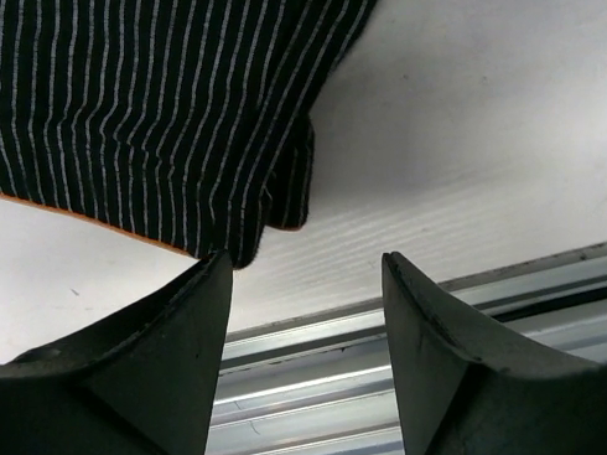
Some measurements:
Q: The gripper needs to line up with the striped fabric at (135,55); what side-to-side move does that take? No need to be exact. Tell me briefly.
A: 56 millimeters to the left or so.
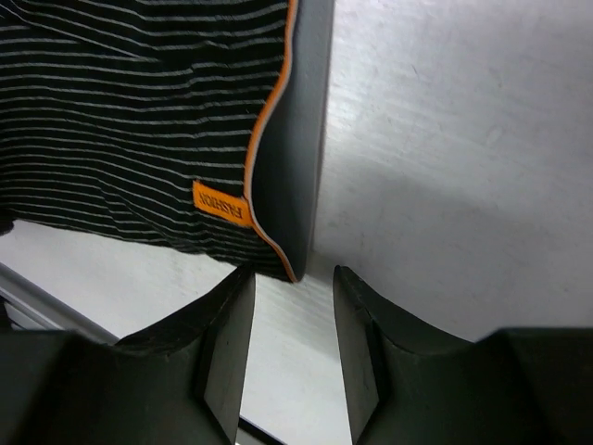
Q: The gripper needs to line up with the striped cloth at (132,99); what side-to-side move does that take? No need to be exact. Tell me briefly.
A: 62 millimeters to the left or so.
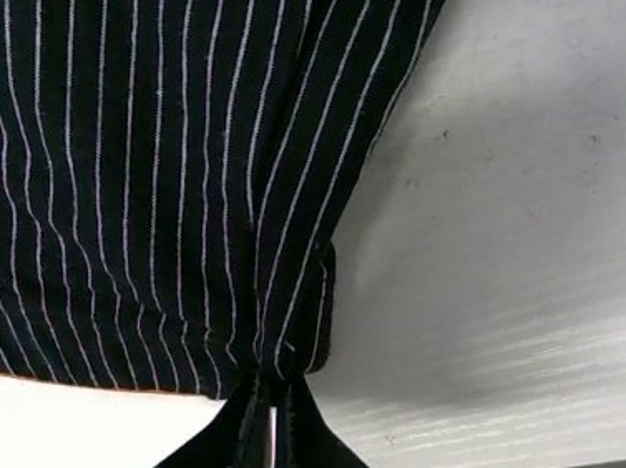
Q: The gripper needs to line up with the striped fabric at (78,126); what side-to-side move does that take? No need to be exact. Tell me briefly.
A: 38 millimeters to the left or so.
